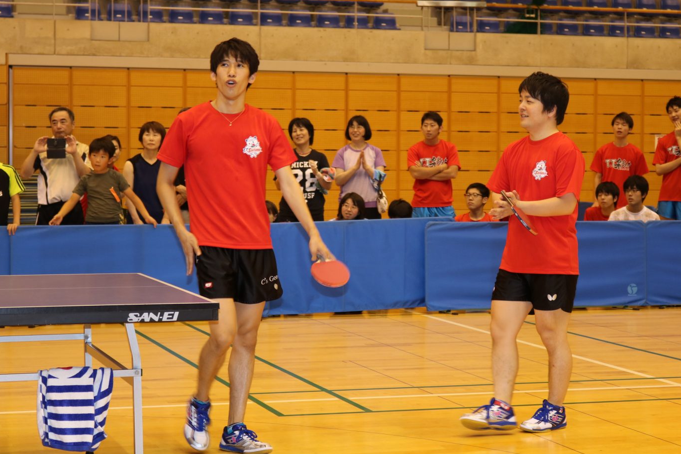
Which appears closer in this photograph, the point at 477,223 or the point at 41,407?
the point at 41,407

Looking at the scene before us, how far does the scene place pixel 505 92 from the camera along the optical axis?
17001 millimetres

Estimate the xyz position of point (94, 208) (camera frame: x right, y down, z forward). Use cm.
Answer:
(-227, -17, 876)

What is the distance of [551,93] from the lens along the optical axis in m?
4.72

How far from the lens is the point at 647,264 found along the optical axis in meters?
9.90

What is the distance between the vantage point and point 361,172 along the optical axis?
969 cm

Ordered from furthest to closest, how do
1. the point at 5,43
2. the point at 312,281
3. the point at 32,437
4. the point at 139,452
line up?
the point at 5,43 → the point at 312,281 → the point at 32,437 → the point at 139,452

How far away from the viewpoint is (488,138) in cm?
1724

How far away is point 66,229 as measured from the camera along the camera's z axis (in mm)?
8545

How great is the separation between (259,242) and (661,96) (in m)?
14.9

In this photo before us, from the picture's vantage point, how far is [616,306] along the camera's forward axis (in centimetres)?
984

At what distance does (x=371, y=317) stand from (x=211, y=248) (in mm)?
5297

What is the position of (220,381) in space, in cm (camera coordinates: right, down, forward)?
(-77, 99, 613)

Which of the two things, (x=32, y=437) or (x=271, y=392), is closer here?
(x=32, y=437)

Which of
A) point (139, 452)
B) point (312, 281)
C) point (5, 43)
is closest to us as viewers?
point (139, 452)

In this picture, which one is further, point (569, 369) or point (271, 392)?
point (271, 392)

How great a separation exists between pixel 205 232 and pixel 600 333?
5015 millimetres

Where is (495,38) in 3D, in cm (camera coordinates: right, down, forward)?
(273, -333, 1663)

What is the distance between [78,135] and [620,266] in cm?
942

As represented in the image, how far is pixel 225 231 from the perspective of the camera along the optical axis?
422 centimetres

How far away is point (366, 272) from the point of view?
30.6ft

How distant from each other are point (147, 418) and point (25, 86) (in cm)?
1152

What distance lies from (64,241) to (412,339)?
3250mm
